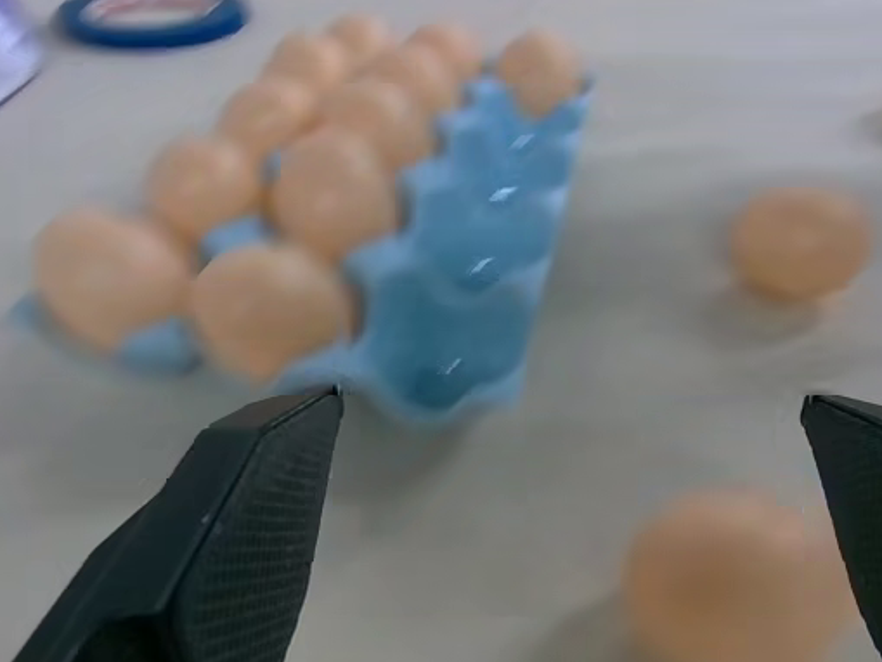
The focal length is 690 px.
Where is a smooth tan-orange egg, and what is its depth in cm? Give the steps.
Location: (801, 241)
Endpoints: (732, 244), (872, 244)
Apparent size = 872 - 732 = 140 px
Physical size ~ 4.5 cm
Distance = focal length * physical size / apparent size = 690 * 4.5 / 140 = 22.2 cm
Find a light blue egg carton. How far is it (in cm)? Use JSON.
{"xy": [451, 288], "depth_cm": 20.0}
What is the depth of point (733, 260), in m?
0.26
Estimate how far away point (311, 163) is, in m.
0.20
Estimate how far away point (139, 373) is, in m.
0.21
